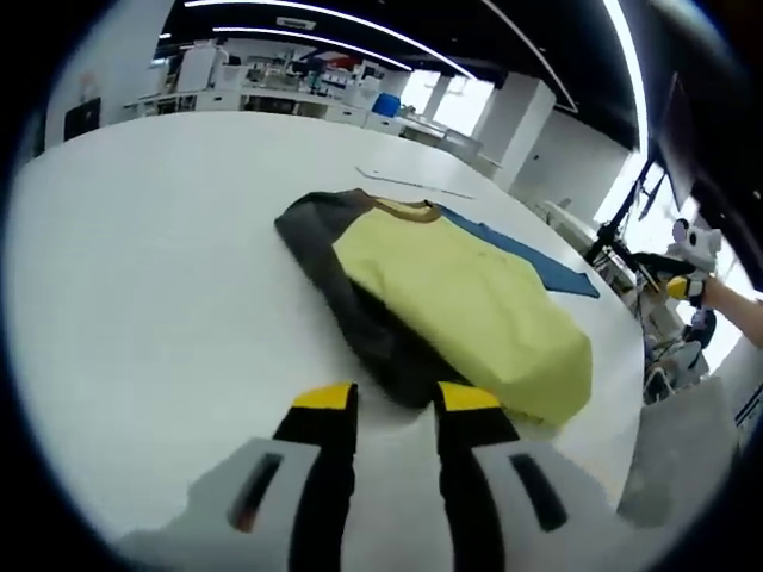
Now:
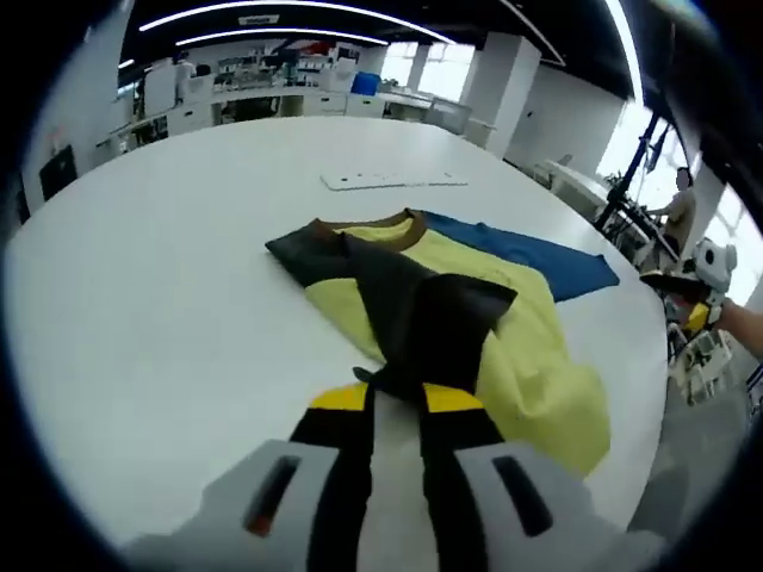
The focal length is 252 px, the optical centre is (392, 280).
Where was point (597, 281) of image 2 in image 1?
[580, 289]
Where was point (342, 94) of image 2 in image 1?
[363, 111]
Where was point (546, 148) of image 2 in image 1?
[548, 191]
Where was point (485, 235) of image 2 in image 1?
[486, 232]
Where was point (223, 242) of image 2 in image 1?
[275, 187]
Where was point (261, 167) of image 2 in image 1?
[302, 148]
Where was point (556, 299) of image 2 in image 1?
[546, 287]
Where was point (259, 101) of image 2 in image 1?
[283, 103]
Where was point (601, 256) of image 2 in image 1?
[584, 274]
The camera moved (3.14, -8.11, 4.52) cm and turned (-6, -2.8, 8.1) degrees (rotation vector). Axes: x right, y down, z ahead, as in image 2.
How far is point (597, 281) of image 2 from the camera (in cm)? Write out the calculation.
Same point in image 1: (580, 289)
Lens distortion: too large to triangulate
Depth ≈ 34.1 cm
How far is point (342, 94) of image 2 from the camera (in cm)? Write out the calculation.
Same point in image 1: (363, 111)
Lens distortion: too large to triangulate
Depth ≈ 176.5 cm
